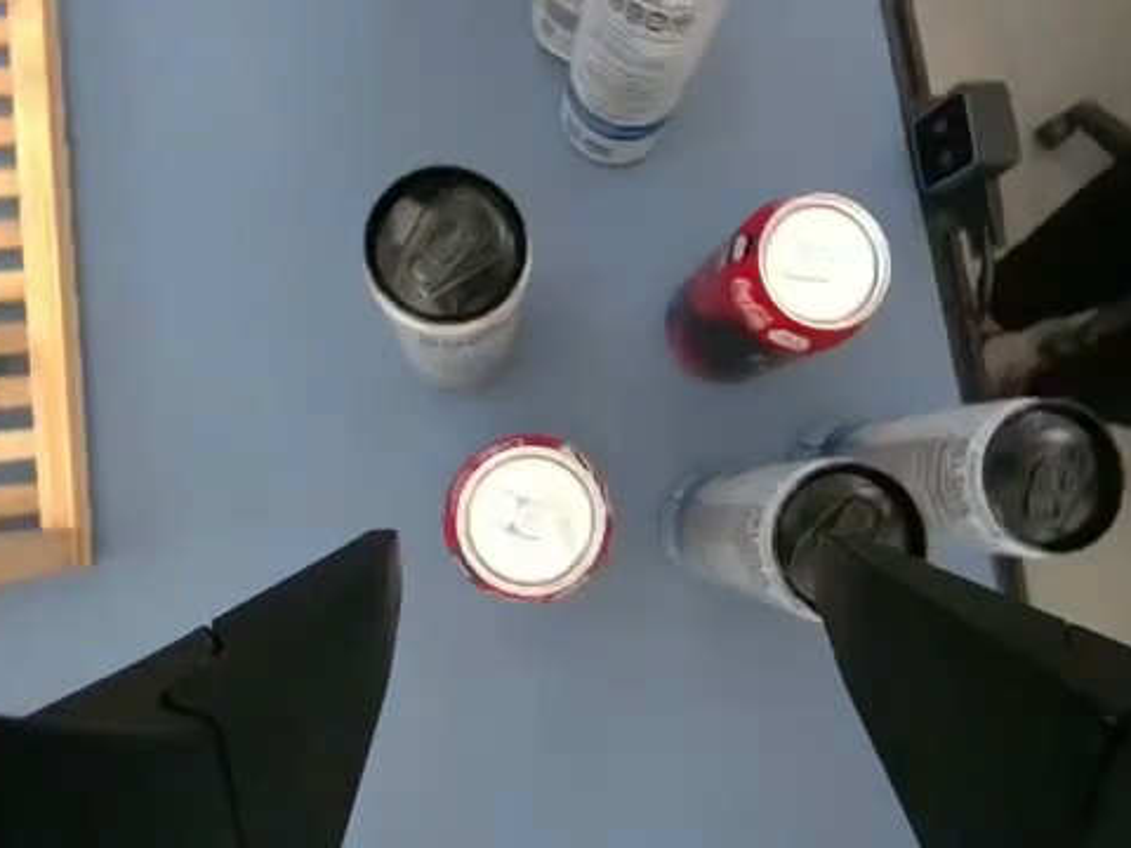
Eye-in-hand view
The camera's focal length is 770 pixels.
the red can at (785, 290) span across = 6 centimetres
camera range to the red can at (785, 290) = 29 centimetres
